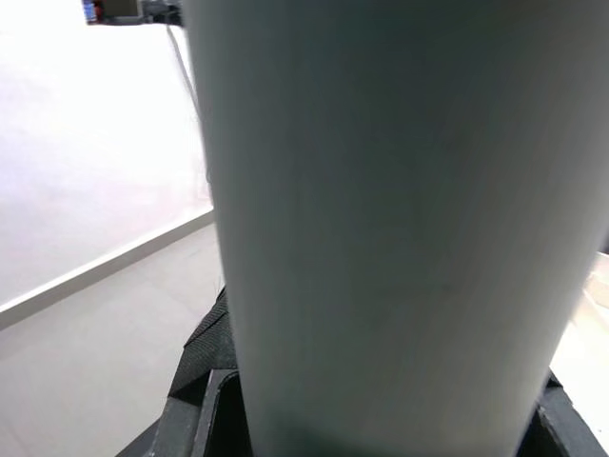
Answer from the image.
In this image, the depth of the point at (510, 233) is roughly 4.3cm.
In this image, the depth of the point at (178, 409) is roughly 6.1cm.
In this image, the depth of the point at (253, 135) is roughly 4.4cm.
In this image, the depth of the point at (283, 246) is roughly 4.7cm.
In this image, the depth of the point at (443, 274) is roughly 4.4cm.
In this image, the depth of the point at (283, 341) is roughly 5.4cm.
